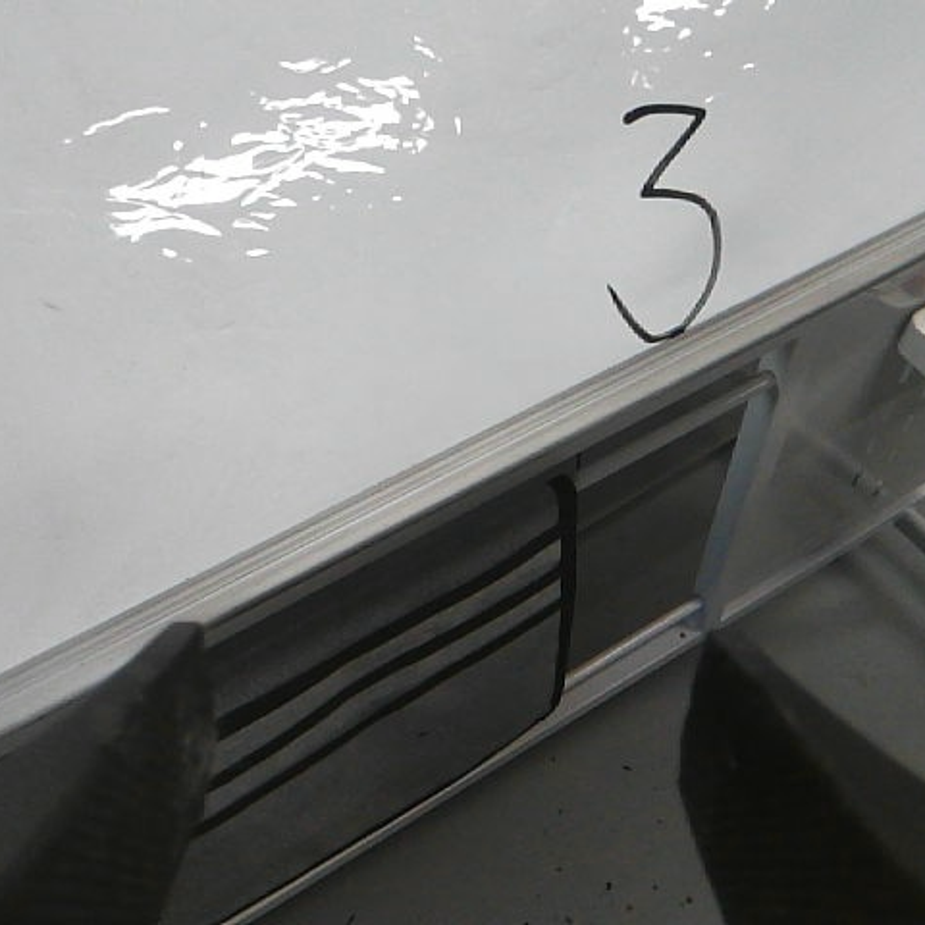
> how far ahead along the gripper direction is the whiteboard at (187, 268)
about 0.21 metres
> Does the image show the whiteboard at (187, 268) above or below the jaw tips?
above
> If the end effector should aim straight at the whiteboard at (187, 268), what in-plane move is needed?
0.08 metres left, 0.01 metres up
